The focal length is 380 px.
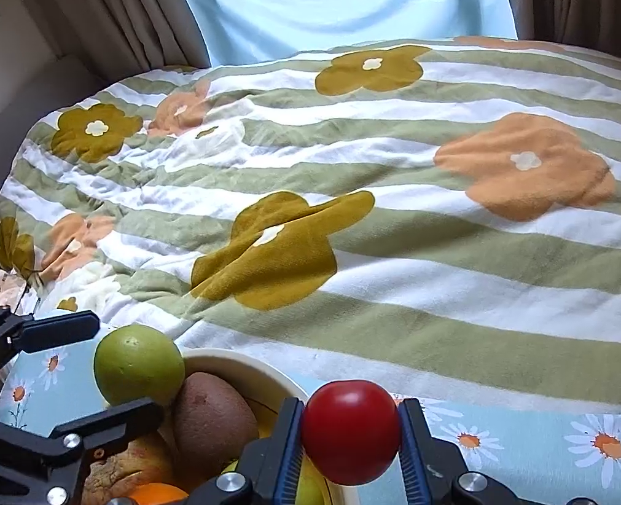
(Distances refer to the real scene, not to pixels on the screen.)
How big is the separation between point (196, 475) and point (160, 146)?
966mm

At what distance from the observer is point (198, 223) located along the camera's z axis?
0.678 meters

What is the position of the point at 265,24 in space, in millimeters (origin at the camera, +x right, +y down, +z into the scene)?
(-186, -868, 1229)

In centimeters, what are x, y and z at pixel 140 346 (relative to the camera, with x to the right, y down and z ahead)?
(-8.9, 4.5, 17.8)

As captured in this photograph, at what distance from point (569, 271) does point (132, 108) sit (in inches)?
51.18

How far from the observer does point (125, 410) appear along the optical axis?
0.133 metres

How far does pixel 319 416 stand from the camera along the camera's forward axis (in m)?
0.105

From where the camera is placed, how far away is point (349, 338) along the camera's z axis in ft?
1.386

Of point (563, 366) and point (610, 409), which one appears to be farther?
point (563, 366)

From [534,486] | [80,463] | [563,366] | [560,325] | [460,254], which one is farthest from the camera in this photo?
[460,254]

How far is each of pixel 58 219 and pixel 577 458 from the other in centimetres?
112.9

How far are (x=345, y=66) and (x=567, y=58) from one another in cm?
54.4

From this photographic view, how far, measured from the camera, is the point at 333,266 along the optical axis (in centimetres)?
48.7

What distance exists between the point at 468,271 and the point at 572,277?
5.24 inches

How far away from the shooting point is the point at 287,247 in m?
0.518

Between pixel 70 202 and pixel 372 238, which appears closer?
pixel 372 238

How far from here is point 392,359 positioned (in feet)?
1.272

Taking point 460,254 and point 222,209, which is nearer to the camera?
point 460,254

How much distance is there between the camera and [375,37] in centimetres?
115.9

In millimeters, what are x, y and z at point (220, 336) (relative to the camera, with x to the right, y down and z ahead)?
(-121, 109, 485)

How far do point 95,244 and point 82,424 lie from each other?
2.630ft

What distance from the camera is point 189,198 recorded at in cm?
74.0

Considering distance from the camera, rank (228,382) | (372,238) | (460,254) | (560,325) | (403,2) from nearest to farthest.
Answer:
(228,382), (560,325), (460,254), (372,238), (403,2)
